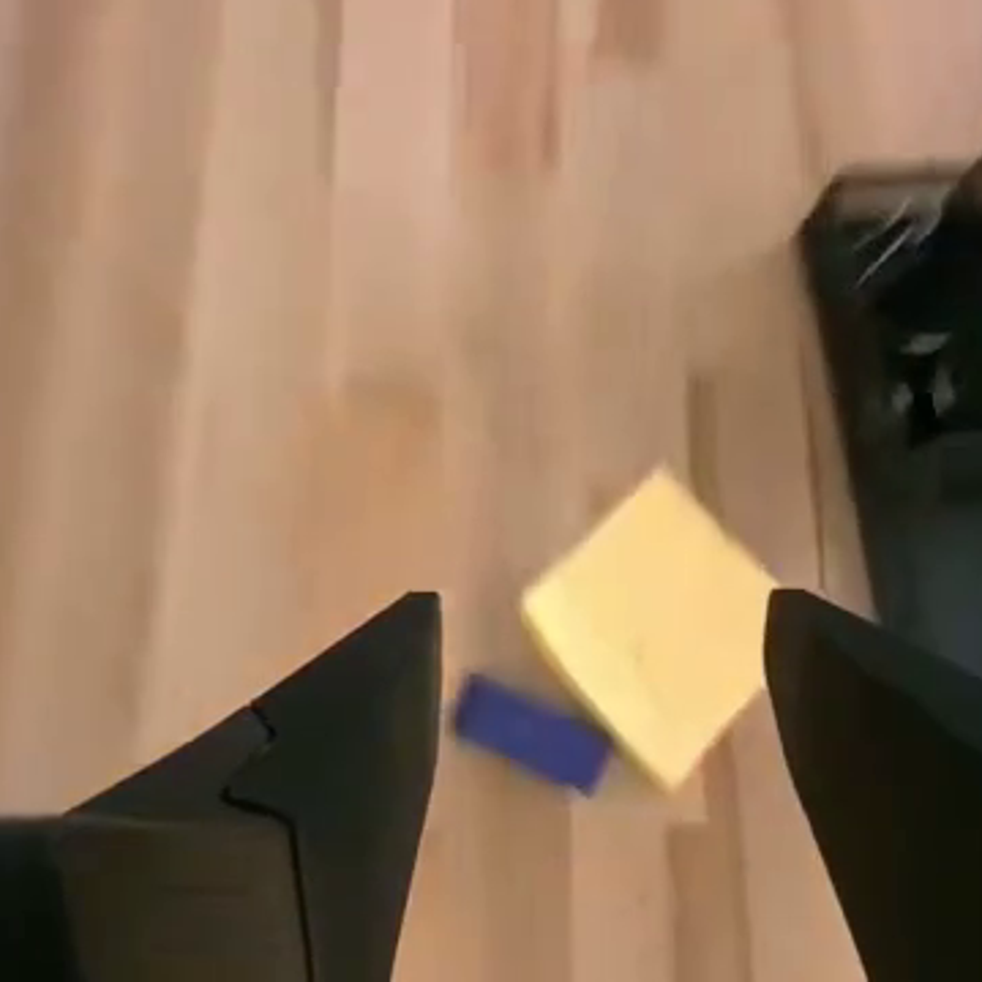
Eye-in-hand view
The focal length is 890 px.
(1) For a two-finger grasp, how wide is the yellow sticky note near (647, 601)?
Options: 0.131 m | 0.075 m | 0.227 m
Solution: 0.075 m
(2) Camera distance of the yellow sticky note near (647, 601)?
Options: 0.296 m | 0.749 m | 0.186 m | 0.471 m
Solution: 0.296 m
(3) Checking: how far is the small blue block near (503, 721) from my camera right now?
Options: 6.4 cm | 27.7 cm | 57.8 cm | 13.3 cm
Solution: 27.7 cm
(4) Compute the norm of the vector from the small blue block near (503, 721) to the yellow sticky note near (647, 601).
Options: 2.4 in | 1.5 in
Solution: 2.4 in
